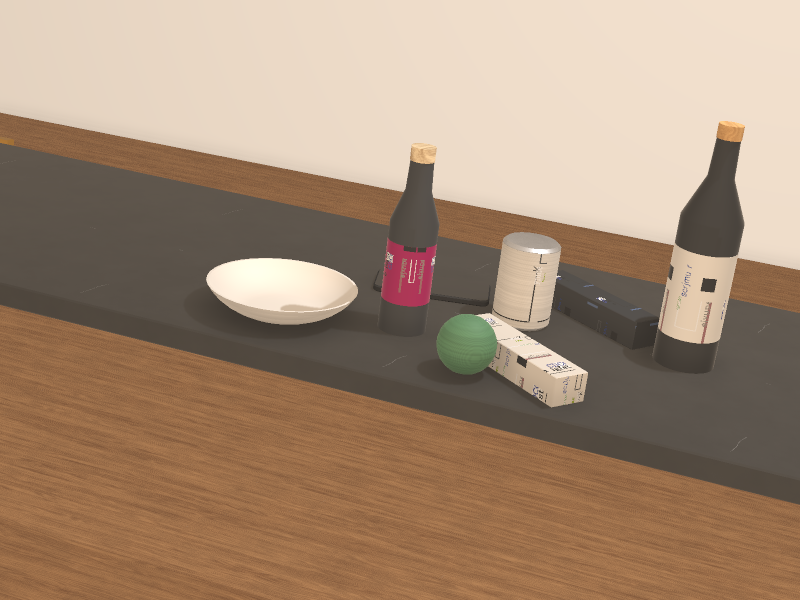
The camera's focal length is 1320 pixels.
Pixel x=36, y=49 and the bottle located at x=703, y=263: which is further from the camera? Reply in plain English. Farther: pixel x=36, y=49
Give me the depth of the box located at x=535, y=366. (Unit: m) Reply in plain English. Somewhere near 1.48 m.
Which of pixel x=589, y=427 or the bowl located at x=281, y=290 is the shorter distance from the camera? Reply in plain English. Closer: pixel x=589, y=427
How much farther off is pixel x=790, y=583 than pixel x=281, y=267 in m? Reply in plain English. Estimated 1.16 m.
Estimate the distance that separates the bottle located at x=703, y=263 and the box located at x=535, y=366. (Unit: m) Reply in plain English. approx 0.25 m
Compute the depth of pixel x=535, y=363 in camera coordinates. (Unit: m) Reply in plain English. About 1.48 m from the camera.
